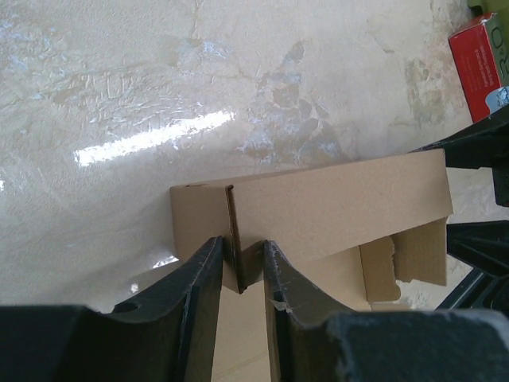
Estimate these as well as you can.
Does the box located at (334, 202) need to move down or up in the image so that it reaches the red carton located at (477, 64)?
up
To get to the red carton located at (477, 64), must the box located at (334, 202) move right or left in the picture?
right
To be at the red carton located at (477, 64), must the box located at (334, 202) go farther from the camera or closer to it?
farther
